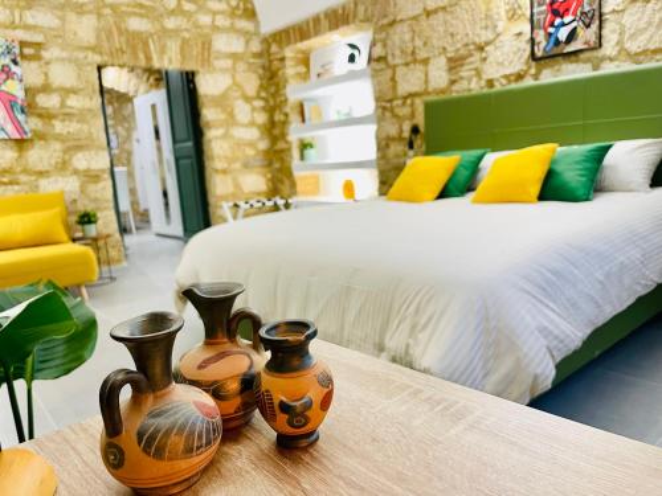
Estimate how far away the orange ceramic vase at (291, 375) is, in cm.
78.1
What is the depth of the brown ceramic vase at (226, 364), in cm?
85.5
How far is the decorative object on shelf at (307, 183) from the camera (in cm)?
589.8
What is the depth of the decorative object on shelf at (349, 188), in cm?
517.2
